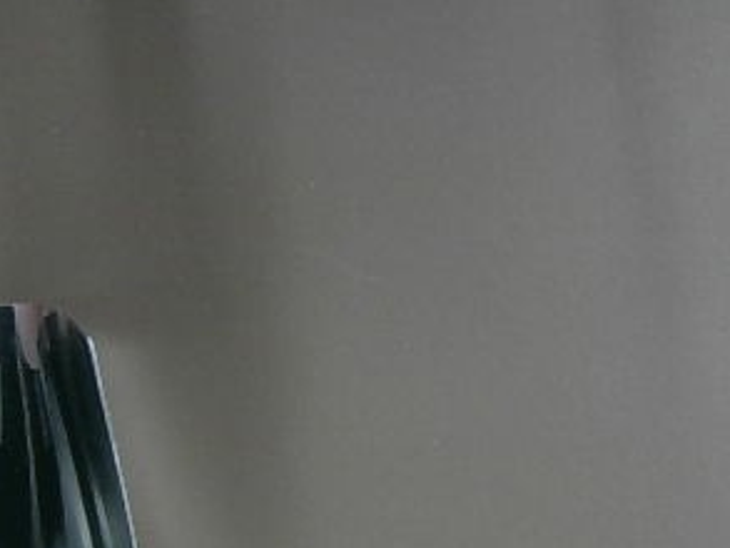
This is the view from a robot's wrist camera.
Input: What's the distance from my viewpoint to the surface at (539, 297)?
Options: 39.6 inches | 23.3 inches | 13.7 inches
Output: 13.7 inches
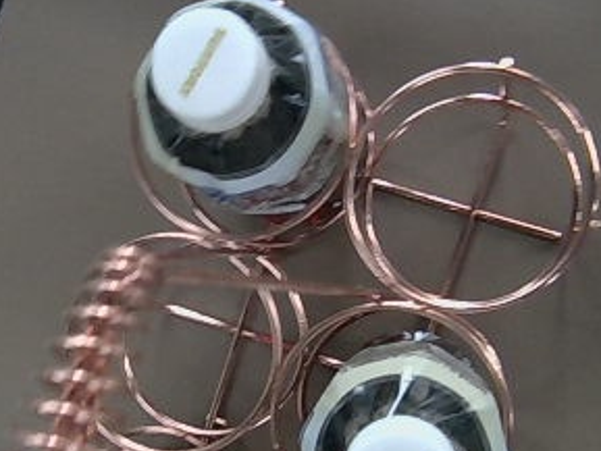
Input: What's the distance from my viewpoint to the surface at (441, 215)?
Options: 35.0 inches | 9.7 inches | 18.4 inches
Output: 18.4 inches
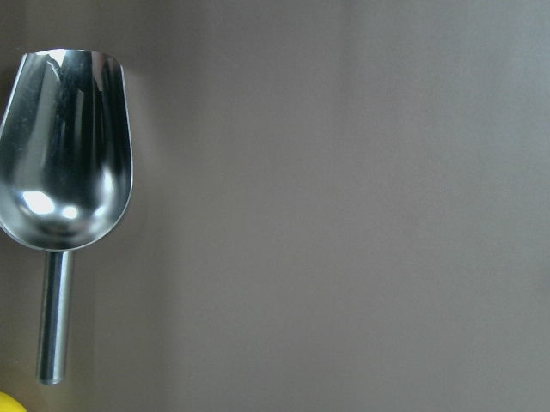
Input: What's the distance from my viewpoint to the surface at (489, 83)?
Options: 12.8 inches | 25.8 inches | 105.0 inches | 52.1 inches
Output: 12.8 inches
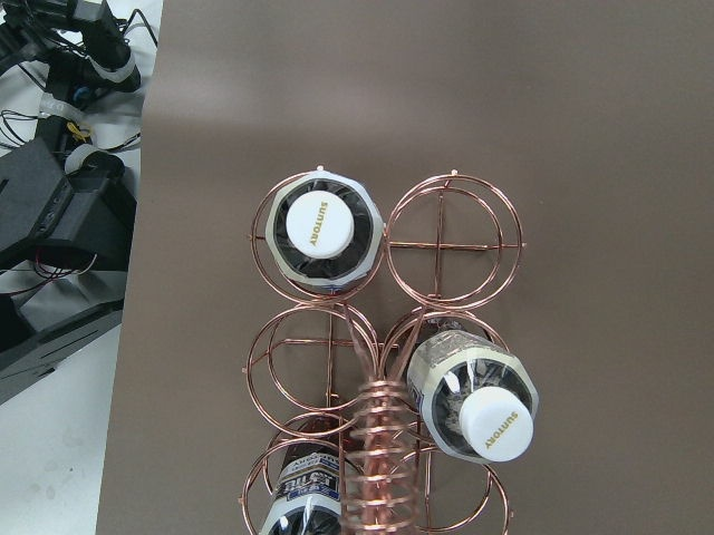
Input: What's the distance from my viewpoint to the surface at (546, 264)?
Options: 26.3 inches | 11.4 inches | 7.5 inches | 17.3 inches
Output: 17.3 inches
